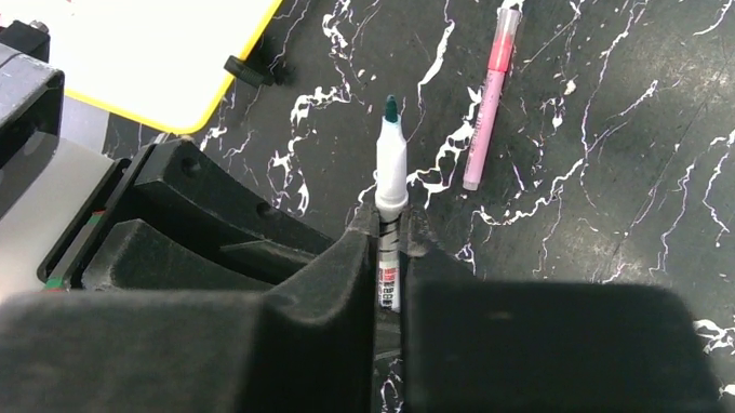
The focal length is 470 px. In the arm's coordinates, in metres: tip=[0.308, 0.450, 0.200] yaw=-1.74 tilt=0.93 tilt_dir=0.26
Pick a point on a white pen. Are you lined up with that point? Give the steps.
White pen: at (389, 145)
Where the gripper would land if lowered vertically: (535, 170)
Offset right in the picture ≈ 0.010 m (measured in the arm's xy plane; from this camera angle, the point appears left of the landing spot)
Offset up in the picture ≈ 0.022 m
Picture right, in the arm's axes = (cos(yaw), sin(yaw)) = (cos(-1.74), sin(-1.74)) = (-0.168, -0.986)
Picture up, in the arm's axes = (-sin(yaw), cos(yaw)) = (0.986, -0.168)
Move = offset right × picture right + offset up × picture up = 0.010 × (-0.168, -0.986) + 0.022 × (0.986, -0.168) = (0.020, -0.014) m
Target = tip + move = (0.308, 0.450) + (0.020, -0.014) = (0.328, 0.436) m
Length of the move = √(0.020² + (-0.014)²) = 0.024 m
Lined up (within 0.02 m)? 0.024 ≥ 0.02, so no
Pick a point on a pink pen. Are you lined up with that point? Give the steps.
Pink pen: at (507, 15)
Where the gripper would land if lowered vertically: (535, 170)
Offset right in the picture ≈ -0.015 m
Offset up in the picture ≈ 0.098 m
Picture right, in the arm's axes = (cos(yaw), sin(yaw)) = (cos(-1.74), sin(-1.74)) = (-0.168, -0.986)
Picture up, in the arm's axes = (-sin(yaw), cos(yaw)) = (0.986, -0.168)
Move = offset right × picture right + offset up × picture up = -0.015 × (-0.168, -0.986) + 0.098 × (0.986, -0.168) = (0.099, -0.002) m
Target = tip + move = (0.308, 0.450) + (0.099, -0.002) = (0.407, 0.448) m
Length of the move = √(0.099² + (-0.002)²) = 0.099 m
Lined up (within 0.02 m)? 0.099 ≥ 0.02, so no
